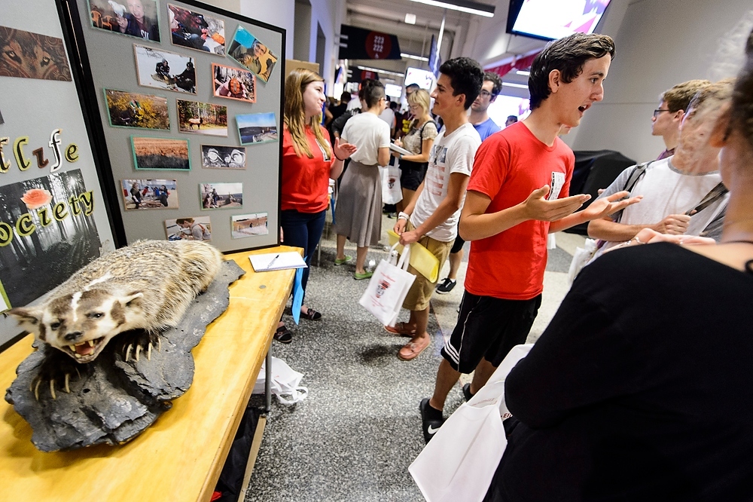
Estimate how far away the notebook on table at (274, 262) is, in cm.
130.4
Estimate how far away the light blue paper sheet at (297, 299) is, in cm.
152.3
